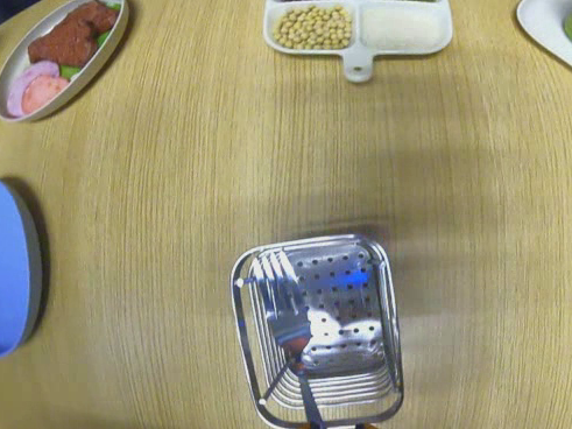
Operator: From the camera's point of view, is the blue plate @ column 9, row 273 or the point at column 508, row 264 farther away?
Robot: the blue plate @ column 9, row 273
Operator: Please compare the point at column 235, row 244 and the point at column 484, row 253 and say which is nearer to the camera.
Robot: the point at column 484, row 253
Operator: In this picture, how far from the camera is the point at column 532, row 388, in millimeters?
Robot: roughly 217 millimeters
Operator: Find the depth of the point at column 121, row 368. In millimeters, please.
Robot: roughly 291 millimeters
